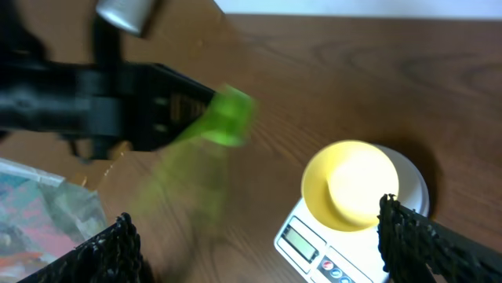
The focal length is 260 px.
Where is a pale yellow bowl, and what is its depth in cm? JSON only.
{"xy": [349, 174], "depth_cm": 36.2}
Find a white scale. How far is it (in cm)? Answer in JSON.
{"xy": [333, 256], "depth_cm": 34.7}
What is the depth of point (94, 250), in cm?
7.3
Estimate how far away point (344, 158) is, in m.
0.361
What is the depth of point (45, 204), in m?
0.852
